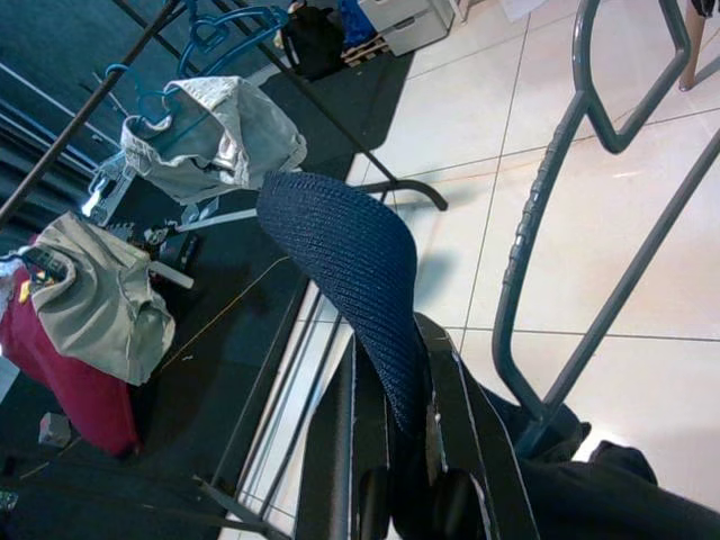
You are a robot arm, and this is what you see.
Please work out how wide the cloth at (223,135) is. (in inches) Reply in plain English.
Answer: For the cloth at (223,135), the width is 12.4 in.
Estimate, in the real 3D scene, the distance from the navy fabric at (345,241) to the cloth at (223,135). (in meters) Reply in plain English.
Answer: In the real scene, the navy fabric at (345,241) and the cloth at (223,135) are separated by 0.901 m, point to point.
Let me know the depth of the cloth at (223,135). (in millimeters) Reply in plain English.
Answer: The cloth at (223,135) lies at roughly 897 mm from the camera.
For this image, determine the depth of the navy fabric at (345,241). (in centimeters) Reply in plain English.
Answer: Measured from the camera, the navy fabric at (345,241) is 7.7 cm away.
